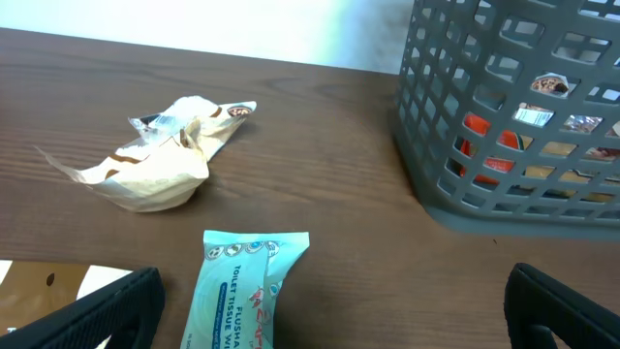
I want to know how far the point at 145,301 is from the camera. Its depth is about 8.5 centimetres.
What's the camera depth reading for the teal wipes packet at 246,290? About 19.0 centimetres from the camera.
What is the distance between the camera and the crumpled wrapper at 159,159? The camera is 24.9 centimetres from the crumpled wrapper at 159,159.
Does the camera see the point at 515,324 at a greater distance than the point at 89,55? No
